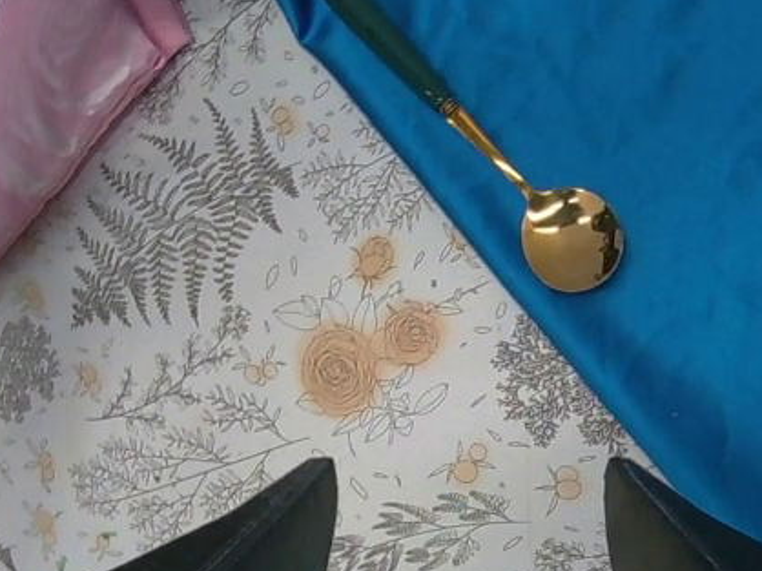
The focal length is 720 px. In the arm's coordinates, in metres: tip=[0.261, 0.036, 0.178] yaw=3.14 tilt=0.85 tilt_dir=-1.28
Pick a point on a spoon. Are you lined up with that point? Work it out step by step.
Spoon: at (573, 238)
Spot straight below the gripper: (596, 402)
Offset right in the image ≈ -0.007 m
Offset up in the image ≈ 0.067 m
Image right, in the arm's axes = (cos(yaw), sin(yaw)) = (cos(3.14), sin(3.14)) = (-1.000, 0.002)
Image up, in the arm's axes = (-sin(yaw), cos(yaw)) = (-0.002, -1.000)
Move = offset right × image right + offset up × image up = -0.007 × (-1.000, 0.002) + 0.067 × (-0.002, -1.000) = (0.007, -0.067) m
New position = tip + move = (0.261, 0.036) + (0.007, -0.067) = (0.268, -0.031) m
Length of the move = √(0.007² + (-0.067)²) = 0.067 m
Lined up (within 0.02 m)? 0.067 ≥ 0.02, so no
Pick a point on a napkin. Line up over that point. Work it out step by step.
Napkin: at (70, 51)
Spot straight below the gripper: (596, 402)
Offset right in the image ≈ -0.253 m
Offset up in the image ≈ 0.166 m
Image right, in the arm's axes = (cos(yaw), sin(yaw)) = (cos(3.14), sin(3.14)) = (-1.000, 0.002)
Image up, in the arm's axes = (-sin(yaw), cos(yaw)) = (-0.002, -1.000)
Move = offset right × image right + offset up × image up = -0.253 × (-1.000, 0.002) + 0.166 × (-0.002, -1.000) = (0.253, -0.167) m
New position = tip + move = (0.261, 0.036) + (0.253, -0.167) = (0.514, -0.131) m
Length of the move = √(0.253² + (-0.167)²) = 0.303 m
Already lined up (within 0.02 m)? 0.303 ≥ 0.02, so no
